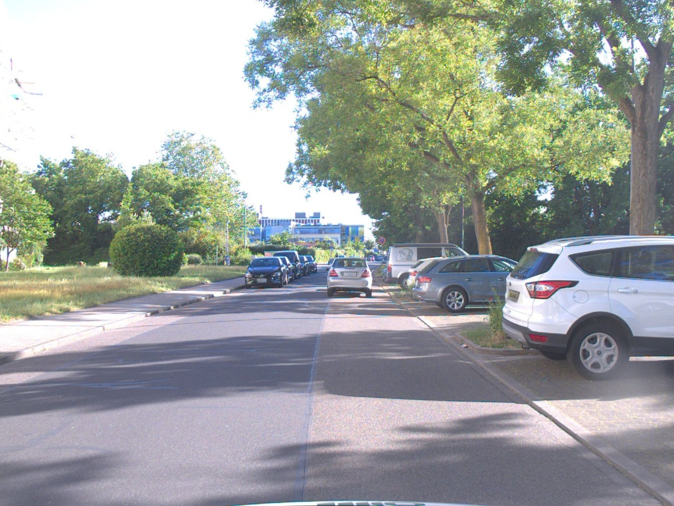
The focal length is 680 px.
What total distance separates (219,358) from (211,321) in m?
5.68

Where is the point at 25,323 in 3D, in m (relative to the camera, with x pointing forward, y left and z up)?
(14.29, 6.56, -1.41)

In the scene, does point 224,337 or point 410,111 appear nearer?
point 224,337

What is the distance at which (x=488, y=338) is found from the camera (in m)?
11.4

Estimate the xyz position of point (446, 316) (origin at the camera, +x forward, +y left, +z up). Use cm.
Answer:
(1699, -273, -151)

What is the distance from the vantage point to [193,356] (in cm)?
993

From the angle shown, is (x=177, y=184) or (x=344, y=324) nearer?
(x=344, y=324)

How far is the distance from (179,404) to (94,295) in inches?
592

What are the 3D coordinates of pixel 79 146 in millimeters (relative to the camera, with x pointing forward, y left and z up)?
(77660, 29414, 11561)

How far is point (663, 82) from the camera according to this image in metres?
11.5

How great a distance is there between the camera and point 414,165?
2573 centimetres

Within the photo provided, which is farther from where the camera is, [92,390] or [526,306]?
[526,306]

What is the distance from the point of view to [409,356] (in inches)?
397

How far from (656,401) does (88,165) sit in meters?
77.2

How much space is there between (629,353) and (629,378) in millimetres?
289

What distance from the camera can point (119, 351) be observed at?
10708 mm

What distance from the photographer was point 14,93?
5278 cm

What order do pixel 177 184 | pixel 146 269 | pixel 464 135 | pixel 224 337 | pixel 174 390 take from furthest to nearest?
pixel 177 184 > pixel 146 269 > pixel 464 135 > pixel 224 337 > pixel 174 390

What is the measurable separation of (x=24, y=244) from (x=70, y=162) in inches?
1312

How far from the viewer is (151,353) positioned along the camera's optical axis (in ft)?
34.0

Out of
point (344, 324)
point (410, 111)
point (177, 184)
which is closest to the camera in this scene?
point (344, 324)

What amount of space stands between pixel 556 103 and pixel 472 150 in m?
3.31

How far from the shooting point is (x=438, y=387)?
7.83m
